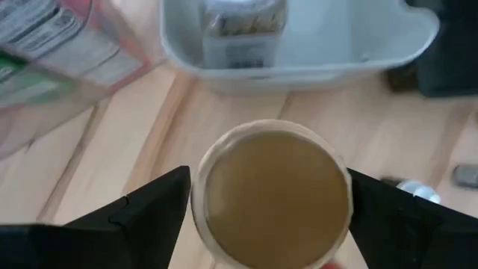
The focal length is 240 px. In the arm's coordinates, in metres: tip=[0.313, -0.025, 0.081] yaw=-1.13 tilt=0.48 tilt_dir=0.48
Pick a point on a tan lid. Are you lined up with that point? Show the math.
Tan lid: pixel (272, 191)
Going straight down, the gripper lands at: (263, 178)
Offset right in the picture ≈ 0.001 m
Offset up in the picture ≈ -0.004 m
Picture right, in the arm's axes = (cos(yaw), sin(yaw)) = (cos(-1.13), sin(-1.13)) = (0.427, -0.904)
Picture up, in the arm's axes = (-sin(yaw), cos(yaw)) = (0.904, 0.427)
Move = offset right · picture right + offset up · picture up = 0.001 · (0.427, -0.904) + (-0.004) · (0.904, 0.427) = (-0.003, -0.003) m
New position = tip + move = (0.313, -0.025) + (-0.003, -0.003) = (0.310, -0.028) m
Distance to move = √((-0.003)² + (-0.003)²) = 0.004 m
Lined up (within 0.02 m)? 0.004 < 0.02, so yes
